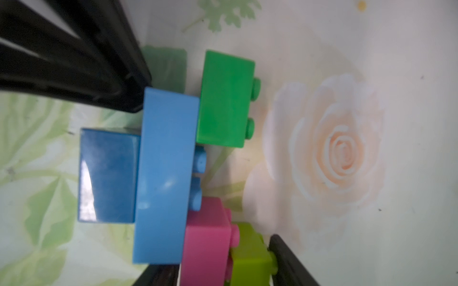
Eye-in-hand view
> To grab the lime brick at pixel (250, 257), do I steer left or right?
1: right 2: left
1
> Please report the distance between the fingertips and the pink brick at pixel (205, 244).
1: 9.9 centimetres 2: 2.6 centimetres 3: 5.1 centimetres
2
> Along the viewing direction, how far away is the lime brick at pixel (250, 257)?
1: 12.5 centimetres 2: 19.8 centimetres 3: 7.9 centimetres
3
